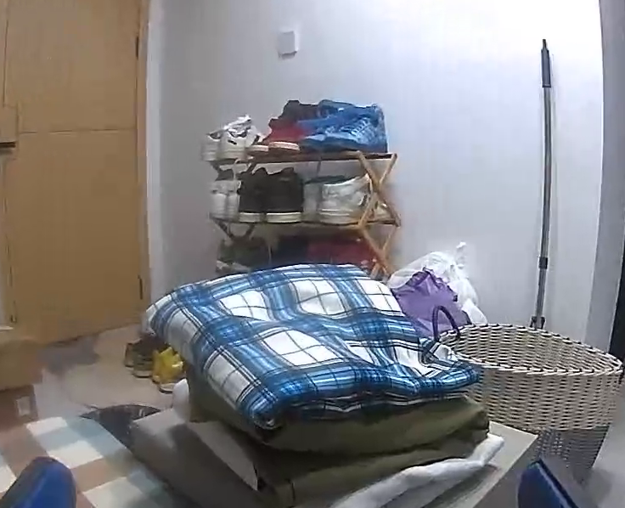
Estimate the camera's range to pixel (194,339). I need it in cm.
51
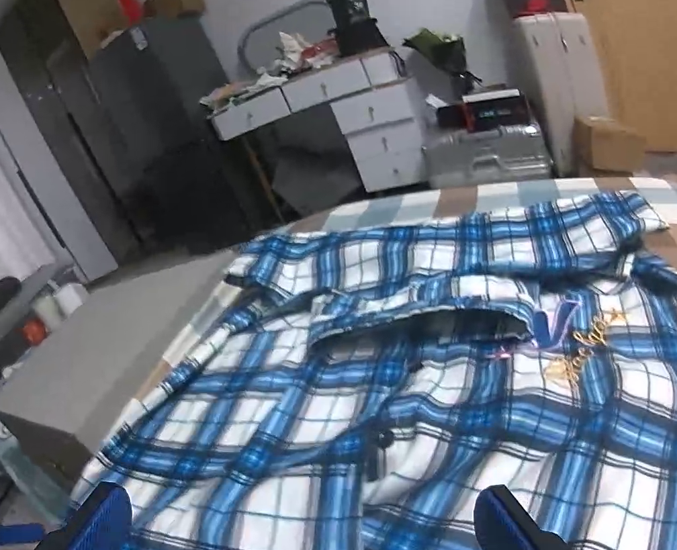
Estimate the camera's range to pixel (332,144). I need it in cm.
200
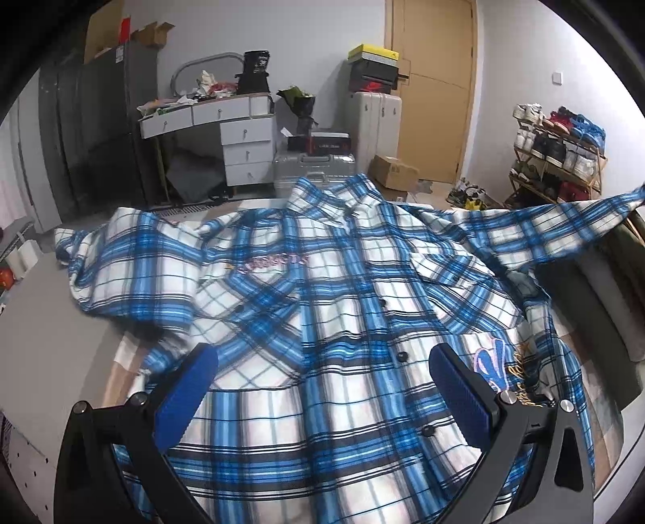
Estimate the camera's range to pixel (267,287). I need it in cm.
30
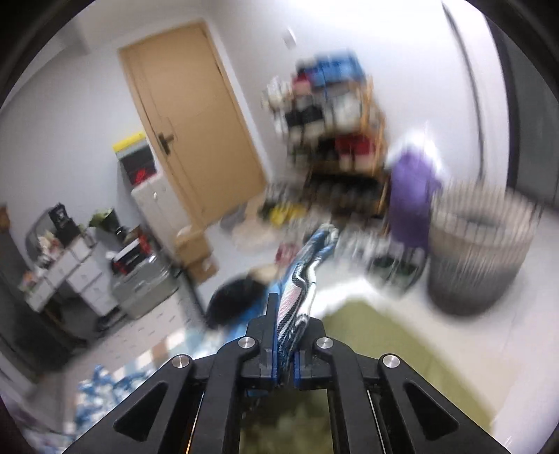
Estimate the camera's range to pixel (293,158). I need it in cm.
122
